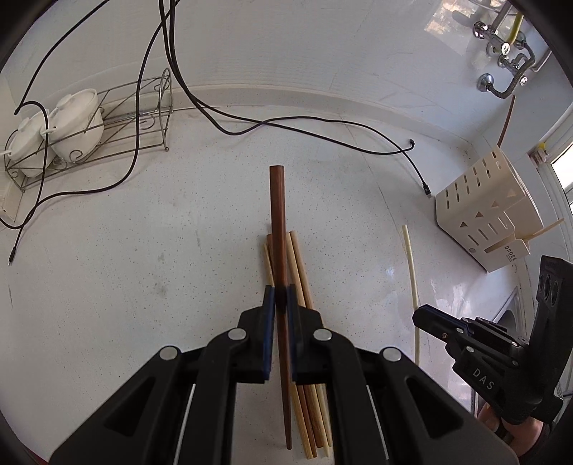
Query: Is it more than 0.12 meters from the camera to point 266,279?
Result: Yes
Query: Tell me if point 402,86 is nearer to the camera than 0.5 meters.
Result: Yes
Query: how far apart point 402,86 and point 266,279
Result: The 3D distance between point 402,86 and point 266,279 comes to 0.439 meters.
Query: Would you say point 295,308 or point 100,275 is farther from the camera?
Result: Between point 295,308 and point 100,275, the more distant from the lens is point 100,275.
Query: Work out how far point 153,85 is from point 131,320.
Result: The straight-line distance between point 153,85 and point 131,320 is 0.316 meters.
